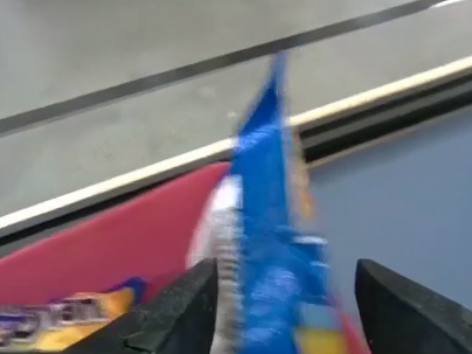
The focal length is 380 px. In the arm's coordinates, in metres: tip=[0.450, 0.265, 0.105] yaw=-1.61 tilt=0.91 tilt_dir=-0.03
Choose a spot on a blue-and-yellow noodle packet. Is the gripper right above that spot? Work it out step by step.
Blue-and-yellow noodle packet: at (268, 264)
Where the gripper would land: (288, 275)
Error right in the image ≈ -0.006 m
Error up in the image ≈ -0.002 m
Image right, in the arm's axes = (cos(yaw), sin(yaw)) = (cos(-1.61), sin(-1.61)) = (-0.039, -0.999)
Image up, in the arm's axes = (-sin(yaw), cos(yaw)) = (0.999, -0.039)
Move = error right × image right + error up × image up = -0.006 × (-0.039, -0.999) + (-0.002) × (0.999, -0.039) = (-0.002, 0.006) m
Target = tip + move = (0.450, 0.265) + (-0.002, 0.006) = (0.448, 0.271) m
Distance to move = √((-0.002)² + 0.006²) = 0.006 m
Lined up (within 0.02 m)? 0.006 < 0.02, so yes
